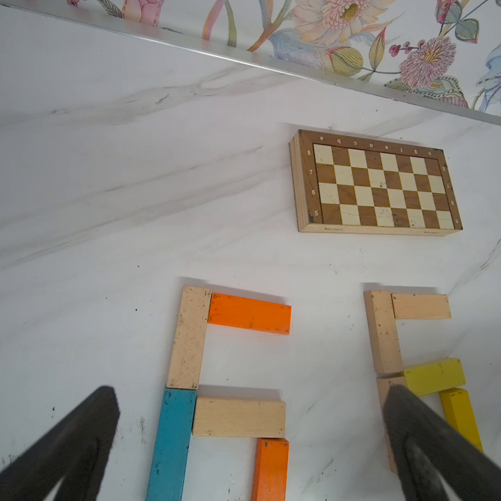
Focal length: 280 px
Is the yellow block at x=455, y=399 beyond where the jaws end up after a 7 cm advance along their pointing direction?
Yes.
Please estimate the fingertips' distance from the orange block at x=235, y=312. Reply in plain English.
Straight-line range from the fingertips to the orange block at x=235, y=312: 19.8 cm.
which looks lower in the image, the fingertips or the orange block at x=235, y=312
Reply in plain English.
In the image, the fingertips appear lower than the orange block at x=235, y=312.
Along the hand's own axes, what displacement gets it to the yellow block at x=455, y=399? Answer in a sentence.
The fingertips will meet the yellow block at x=455, y=399 after a gripper-frame move of 24.2 cm to the right, 21.9 cm down and 15.8 cm forward.
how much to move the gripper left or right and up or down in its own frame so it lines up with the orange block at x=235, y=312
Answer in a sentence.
The alignment correction needed for the orange block at x=235, y=312 in the tool frame is 1.8 cm to the left and 10.3 cm down.
